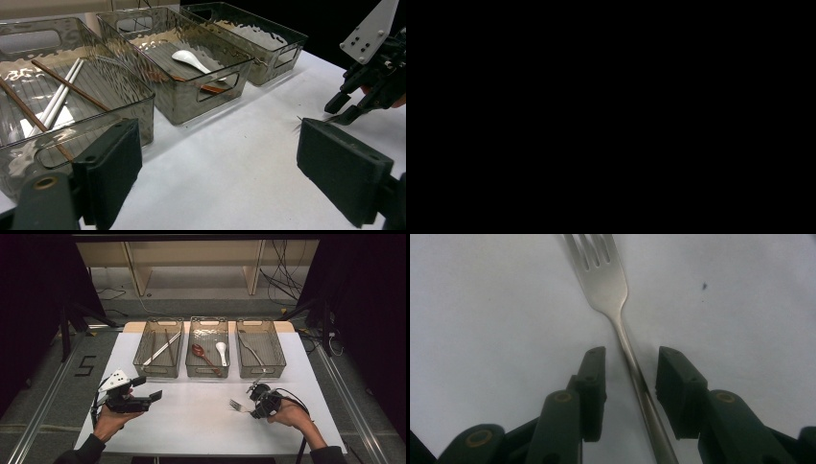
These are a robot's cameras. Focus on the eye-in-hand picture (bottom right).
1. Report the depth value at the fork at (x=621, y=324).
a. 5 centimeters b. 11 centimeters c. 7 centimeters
b. 11 centimeters
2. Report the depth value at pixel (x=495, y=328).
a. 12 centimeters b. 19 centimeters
a. 12 centimeters
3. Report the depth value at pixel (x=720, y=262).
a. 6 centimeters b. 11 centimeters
b. 11 centimeters
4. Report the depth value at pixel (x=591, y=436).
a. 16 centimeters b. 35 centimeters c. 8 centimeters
c. 8 centimeters
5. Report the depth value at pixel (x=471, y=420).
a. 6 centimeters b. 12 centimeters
b. 12 centimeters
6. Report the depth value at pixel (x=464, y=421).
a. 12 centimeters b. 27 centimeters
a. 12 centimeters
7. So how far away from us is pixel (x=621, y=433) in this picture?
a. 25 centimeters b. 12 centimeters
b. 12 centimeters
